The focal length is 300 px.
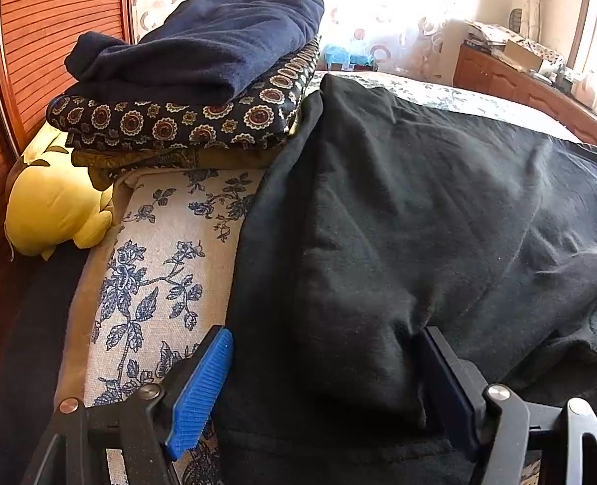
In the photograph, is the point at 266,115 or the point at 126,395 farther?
the point at 266,115

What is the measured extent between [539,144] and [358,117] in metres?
0.239

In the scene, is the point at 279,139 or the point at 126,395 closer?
the point at 126,395

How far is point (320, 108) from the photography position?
0.207 m

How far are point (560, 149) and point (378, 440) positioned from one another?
1.345 feet

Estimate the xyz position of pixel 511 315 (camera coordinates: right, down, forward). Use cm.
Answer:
(10.1, 3.4, 11.7)

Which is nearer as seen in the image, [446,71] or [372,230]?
[372,230]

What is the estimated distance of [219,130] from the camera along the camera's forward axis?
143mm

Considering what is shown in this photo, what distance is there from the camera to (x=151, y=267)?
14.1 centimetres

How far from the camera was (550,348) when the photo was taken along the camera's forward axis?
10.2 centimetres

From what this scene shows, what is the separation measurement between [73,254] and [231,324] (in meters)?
0.481

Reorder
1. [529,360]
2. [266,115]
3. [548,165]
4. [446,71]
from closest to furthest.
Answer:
1. [529,360]
2. [266,115]
3. [548,165]
4. [446,71]

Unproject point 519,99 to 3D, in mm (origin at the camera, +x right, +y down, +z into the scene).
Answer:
(1233, -847, 1251)

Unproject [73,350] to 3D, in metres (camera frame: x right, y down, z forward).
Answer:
(-0.318, 0.143, 0.317)

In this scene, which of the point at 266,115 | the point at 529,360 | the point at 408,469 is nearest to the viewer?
the point at 408,469

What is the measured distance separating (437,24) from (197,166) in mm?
2190

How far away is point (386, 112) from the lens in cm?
23.7

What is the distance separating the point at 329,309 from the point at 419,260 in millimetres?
54

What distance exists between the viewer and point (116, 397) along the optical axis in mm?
97

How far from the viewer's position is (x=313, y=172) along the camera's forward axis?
0.168 metres

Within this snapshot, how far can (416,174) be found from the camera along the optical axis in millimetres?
179

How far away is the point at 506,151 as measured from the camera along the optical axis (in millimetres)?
234

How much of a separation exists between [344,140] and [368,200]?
0.171 feet
